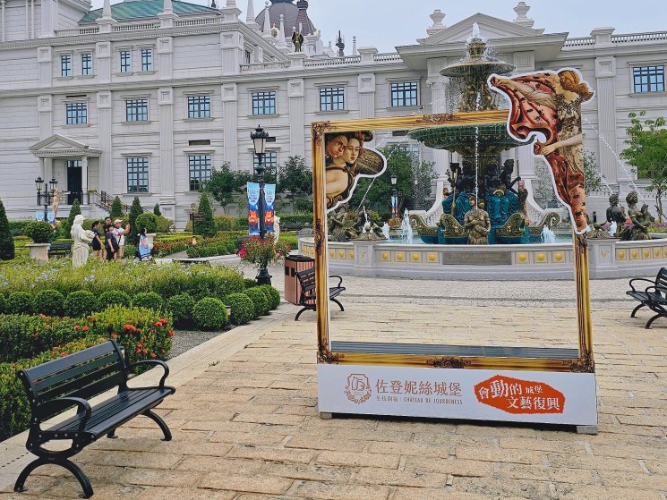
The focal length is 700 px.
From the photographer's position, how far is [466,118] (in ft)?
21.6

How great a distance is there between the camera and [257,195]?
63.2 feet

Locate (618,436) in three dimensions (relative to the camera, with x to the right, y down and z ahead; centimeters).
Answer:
(245, 159, 663)

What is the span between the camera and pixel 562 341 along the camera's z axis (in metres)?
10.7

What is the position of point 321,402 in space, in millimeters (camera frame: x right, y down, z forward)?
(-133, 1450, 6997)

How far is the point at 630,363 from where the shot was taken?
375 inches

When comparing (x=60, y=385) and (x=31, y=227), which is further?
(x=31, y=227)

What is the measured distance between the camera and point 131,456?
233 inches

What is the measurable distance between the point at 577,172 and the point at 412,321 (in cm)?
602

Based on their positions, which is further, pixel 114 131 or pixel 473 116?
pixel 114 131

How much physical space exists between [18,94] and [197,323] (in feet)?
145

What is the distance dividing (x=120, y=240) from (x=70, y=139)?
30494 mm

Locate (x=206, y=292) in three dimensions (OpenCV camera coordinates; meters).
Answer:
(-2.39, 0.77, 13.12)

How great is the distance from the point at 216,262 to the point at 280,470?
20277mm

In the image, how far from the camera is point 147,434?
257 inches

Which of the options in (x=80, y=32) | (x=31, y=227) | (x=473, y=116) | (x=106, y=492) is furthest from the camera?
(x=80, y=32)

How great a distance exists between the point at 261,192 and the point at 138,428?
1158cm

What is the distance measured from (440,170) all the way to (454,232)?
84.3ft

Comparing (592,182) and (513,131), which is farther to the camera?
(592,182)

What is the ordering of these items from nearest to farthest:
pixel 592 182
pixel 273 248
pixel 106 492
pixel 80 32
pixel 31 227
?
pixel 106 492
pixel 273 248
pixel 31 227
pixel 592 182
pixel 80 32

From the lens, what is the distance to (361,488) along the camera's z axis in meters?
5.33

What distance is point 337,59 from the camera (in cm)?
4673

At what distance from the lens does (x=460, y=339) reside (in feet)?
35.0
